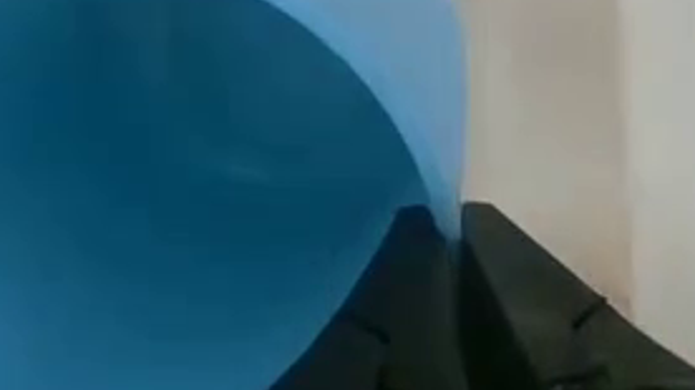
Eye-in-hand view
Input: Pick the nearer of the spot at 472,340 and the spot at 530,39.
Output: The spot at 472,340.
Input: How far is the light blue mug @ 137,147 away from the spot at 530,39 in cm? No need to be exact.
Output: Around 14 cm.
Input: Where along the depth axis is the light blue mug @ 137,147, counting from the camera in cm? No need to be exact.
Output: Around 16 cm.
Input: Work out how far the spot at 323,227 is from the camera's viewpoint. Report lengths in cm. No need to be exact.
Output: Around 16 cm.
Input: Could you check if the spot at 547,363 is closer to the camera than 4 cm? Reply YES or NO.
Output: NO.
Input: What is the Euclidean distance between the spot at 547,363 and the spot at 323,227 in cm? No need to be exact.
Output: Around 10 cm.
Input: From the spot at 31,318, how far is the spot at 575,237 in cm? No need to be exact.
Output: Around 20 cm.
